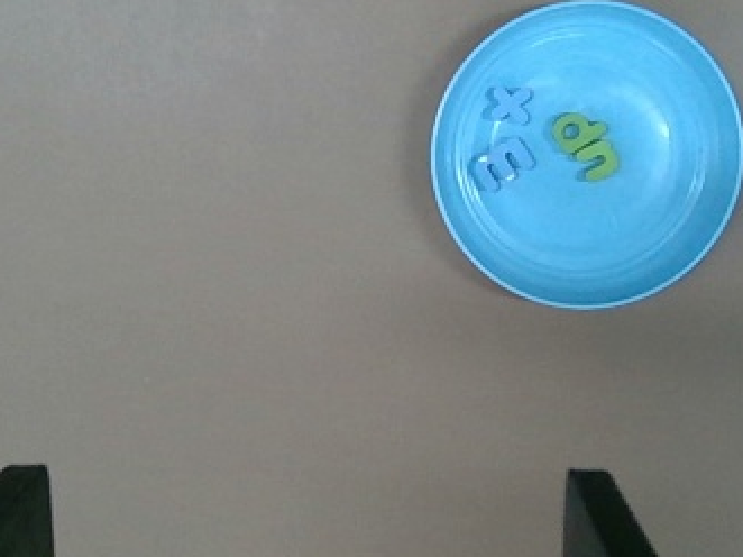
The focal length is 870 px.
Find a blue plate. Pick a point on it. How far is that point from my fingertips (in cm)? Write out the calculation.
Where the fingertips would meet: at (307, 518), depth ≈ 16.4 cm
Blue plate: at (586, 147), depth ≈ 57.6 cm
Ahead = object depth - fingertip depth = 57.6 - 16.4 = 41.2 cm
Right of the fingertips ≈ 15.9 cm
Down from the fingertips ≈ -9.0 cm
Distance = √(ahead² + right² + down²) = √(41.2² + 15.9² + (-9.0)²) = 45.1 cm
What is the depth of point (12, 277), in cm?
62.4
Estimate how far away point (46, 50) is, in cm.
60.5
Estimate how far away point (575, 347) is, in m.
0.601
